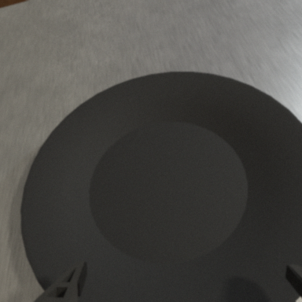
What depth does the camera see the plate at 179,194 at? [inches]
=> 7.4 inches
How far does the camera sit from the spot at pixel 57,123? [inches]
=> 10.1 inches
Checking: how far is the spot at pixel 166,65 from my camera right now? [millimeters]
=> 281 millimeters
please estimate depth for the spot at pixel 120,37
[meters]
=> 0.326 meters
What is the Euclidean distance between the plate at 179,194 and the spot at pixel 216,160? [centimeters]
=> 3.9 centimeters
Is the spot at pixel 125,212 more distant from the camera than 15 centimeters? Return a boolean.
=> true
